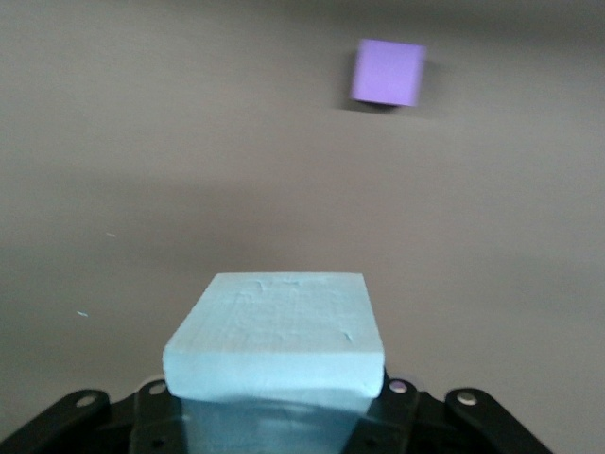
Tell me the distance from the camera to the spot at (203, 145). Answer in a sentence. It's roughly 47.6 cm from the lens.
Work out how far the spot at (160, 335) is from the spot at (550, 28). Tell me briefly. 65.6 cm
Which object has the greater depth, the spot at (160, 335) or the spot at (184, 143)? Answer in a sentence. The spot at (160, 335) is the farther one.
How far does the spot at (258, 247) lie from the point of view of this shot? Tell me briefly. About 51.2 cm from the camera.
